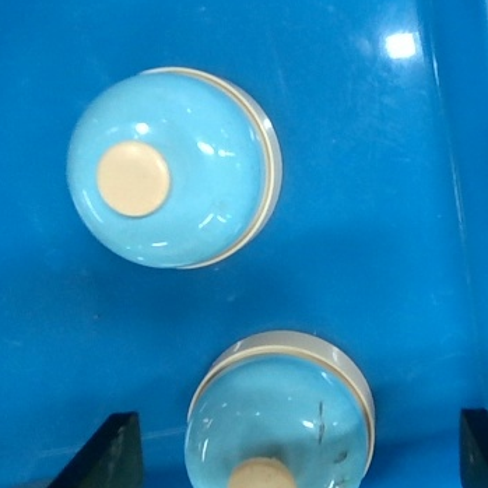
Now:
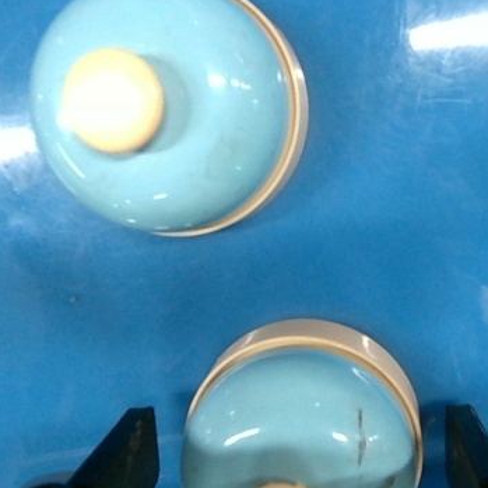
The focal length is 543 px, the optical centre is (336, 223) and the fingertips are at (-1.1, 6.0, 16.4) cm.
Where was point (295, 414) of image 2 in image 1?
[272, 406]
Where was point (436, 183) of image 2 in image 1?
[382, 205]
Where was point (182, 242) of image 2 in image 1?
[184, 271]
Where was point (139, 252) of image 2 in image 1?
[150, 278]
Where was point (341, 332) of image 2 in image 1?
[311, 341]
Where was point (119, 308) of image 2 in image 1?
[133, 323]
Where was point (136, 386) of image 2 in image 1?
[148, 385]
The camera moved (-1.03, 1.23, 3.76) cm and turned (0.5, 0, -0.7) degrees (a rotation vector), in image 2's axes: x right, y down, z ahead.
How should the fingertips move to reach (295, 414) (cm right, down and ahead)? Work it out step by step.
Same point in image 1: (272, 406)
Lens distortion: small
Corrected for the turn = (272, 406) rotated by (-0.5, 0, 0.7) degrees = (270, 410)
Parallax in x = 270 - 295 = -25 px
Pixels from centre = 270 - 336 = -66 px
Depth = (focal length * move right - pixels from centre * move ahead) / parallax = (543 * (-1.03) - (-66) * 3.76) / (-25) = (-559.29 - (-248.16)) / (-25) = -311.13 / (-25) = 12.4 cm
Right of the camera = (x - centre x) * depth / focal length = (295 - 336) * 12.4 / 543 = -0.9 cm
Down from the camera = (y - centre y) * depth / focal length = (414 - 223) * 12.4 / 543 = 4.4 cm
Offset = (right, down, depth) - fingertips = (-0.9, 4.4, 12.4) - (-1.1, 6.0, 16.4) = (0.2, -1.6, -4.0) cm
If I closed now, would that point be between the fingertips? no
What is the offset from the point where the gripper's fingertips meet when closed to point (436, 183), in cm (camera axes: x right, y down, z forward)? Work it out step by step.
Same point in image 1: (382, 205)
Lens distortion: small
Corrected for the turn = (382, 205) rotated by (-0.5, 0, 0.7) degrees = (382, 210)
Parallax in x = 382 - 436 = -54 px
Pixels from centre = 382 - 336 = 46 px
Depth = (focal length * move right - pixels from centre * move ahead) / parallax = (543 * (-1.03) - 46 * 3.76) / (-54) = (-559.29 - 172.96) / (-54) = -732.25 / (-54) = 13.6 cm
Right of the camera = (x - centre x) * depth / focal length = (436 - 336) * 13.6 / 543 = 2.5 cm
Down from the camera = (y - centre y) * depth / focal length = (183 - 223) * 13.6 / 543 = -1.0 cm
Offset = (right, down, depth) - fingertips = (2.5, -1.0, 13.6) - (-1.1, 6.0, 16.4) = (3.6, -7.0, -2.8) cm
If I closed now, would that point be between the fingertips? no
